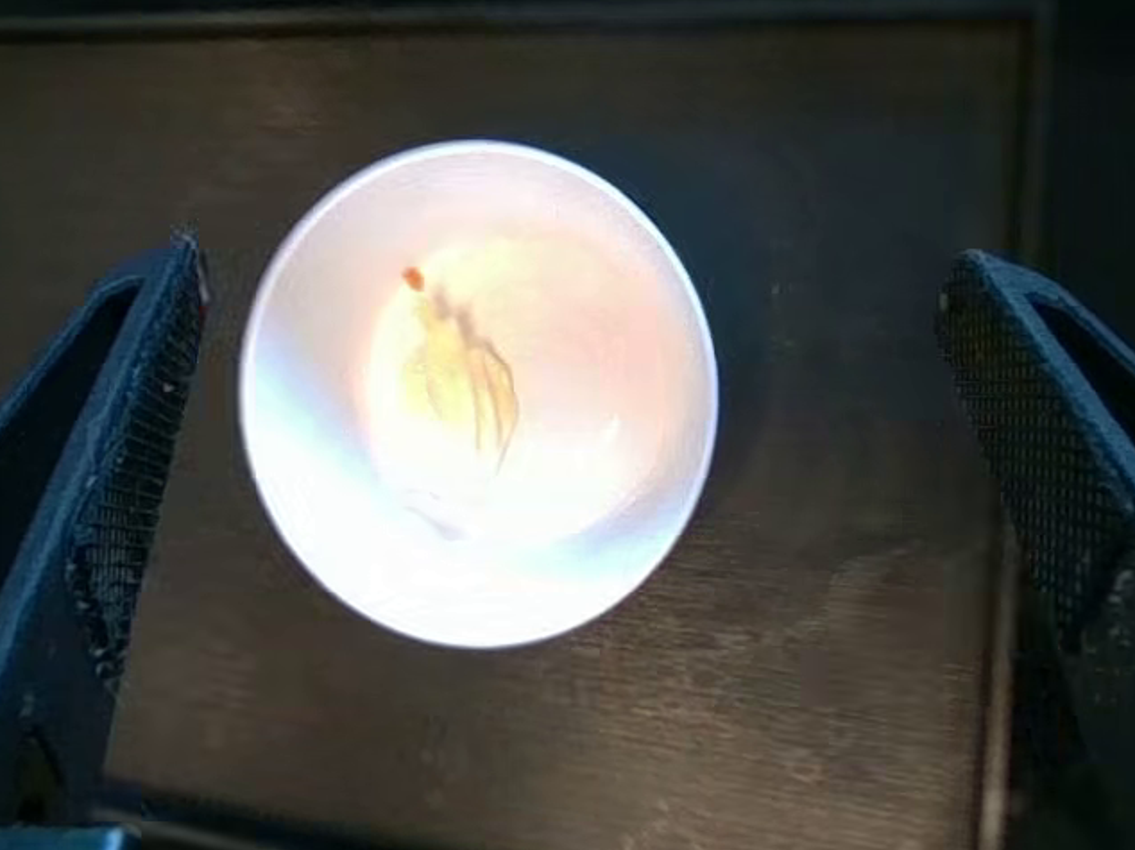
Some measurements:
The white dish at (480, 510) lies at a distance from the tray at (727, 752) of about 3.6 inches.
The span of the white dish from edge to edge is 4.9 inches.
